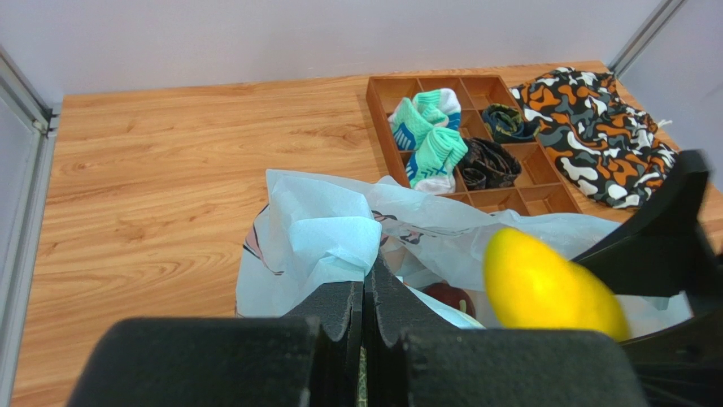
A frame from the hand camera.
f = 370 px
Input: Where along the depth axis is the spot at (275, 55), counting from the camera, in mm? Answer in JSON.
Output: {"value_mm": 622}
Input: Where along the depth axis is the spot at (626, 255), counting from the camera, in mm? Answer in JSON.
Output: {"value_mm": 218}
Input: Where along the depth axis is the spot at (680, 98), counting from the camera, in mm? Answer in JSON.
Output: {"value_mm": 781}
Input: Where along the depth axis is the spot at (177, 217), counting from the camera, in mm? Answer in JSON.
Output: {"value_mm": 492}
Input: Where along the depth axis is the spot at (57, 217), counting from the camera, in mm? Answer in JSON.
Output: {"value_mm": 466}
